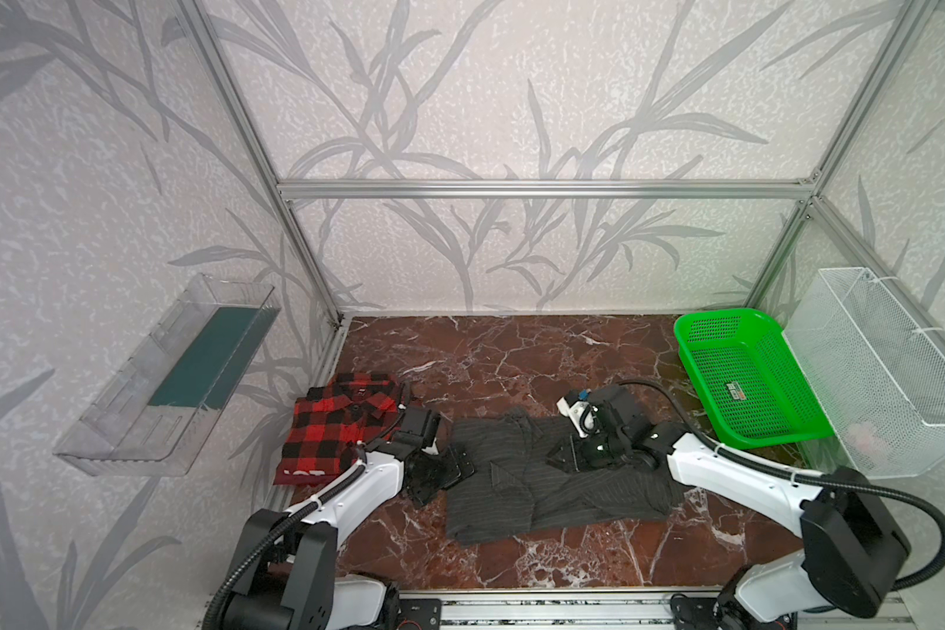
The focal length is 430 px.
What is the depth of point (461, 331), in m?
1.212
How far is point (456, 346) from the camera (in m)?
1.183
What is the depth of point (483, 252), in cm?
113.7
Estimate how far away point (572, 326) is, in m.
1.232
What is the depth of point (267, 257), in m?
0.984
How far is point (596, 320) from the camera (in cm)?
124.7
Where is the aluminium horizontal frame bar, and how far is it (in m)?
(345, 187), 0.958 m
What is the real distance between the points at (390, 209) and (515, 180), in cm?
30.9
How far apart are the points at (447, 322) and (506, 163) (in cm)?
46.8
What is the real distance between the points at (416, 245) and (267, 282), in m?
0.354
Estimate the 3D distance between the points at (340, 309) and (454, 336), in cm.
36.5
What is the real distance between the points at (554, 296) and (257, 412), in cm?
79.6
